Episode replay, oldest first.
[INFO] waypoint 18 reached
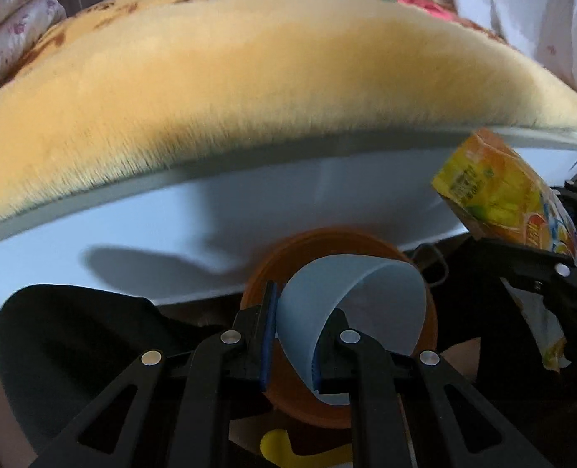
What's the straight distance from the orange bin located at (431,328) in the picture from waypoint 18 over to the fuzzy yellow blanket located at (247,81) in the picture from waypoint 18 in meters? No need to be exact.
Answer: 0.32
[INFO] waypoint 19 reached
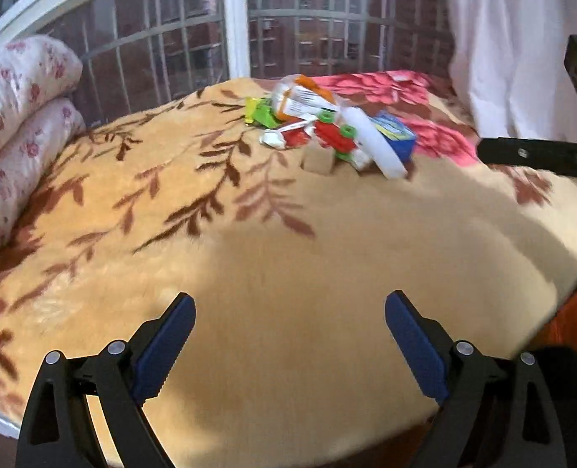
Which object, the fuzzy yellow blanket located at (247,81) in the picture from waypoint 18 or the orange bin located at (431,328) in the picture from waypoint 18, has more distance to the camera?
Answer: orange bin
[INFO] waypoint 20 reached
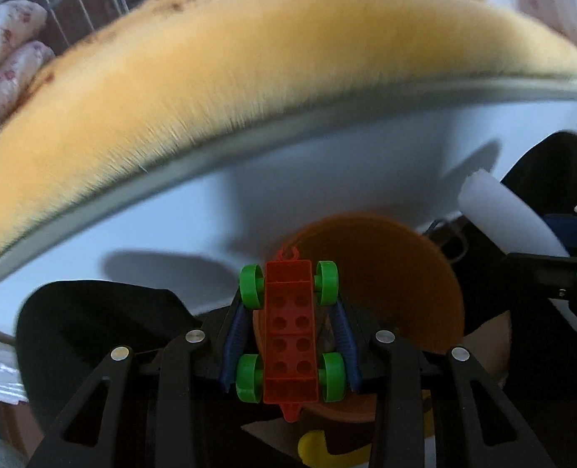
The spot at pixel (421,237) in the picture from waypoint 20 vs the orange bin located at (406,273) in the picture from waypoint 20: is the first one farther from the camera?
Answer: no
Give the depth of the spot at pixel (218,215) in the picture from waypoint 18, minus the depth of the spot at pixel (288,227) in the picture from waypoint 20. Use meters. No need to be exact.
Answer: -0.07
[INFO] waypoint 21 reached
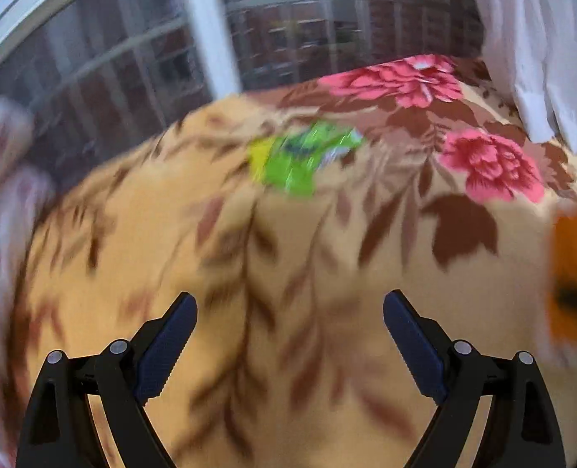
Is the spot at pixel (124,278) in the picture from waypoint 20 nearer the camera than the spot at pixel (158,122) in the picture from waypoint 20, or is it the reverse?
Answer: spot at pixel (158,122) in the picture from waypoint 20
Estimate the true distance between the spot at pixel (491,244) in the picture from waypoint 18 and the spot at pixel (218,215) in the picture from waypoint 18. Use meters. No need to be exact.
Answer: 0.22
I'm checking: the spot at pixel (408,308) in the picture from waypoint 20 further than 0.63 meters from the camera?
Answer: no
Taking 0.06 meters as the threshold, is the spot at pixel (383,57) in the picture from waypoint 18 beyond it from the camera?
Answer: yes
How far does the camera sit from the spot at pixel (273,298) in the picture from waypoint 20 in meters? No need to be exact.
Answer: 0.10
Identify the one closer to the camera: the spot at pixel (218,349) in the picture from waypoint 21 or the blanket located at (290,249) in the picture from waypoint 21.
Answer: spot at pixel (218,349) in the picture from waypoint 21
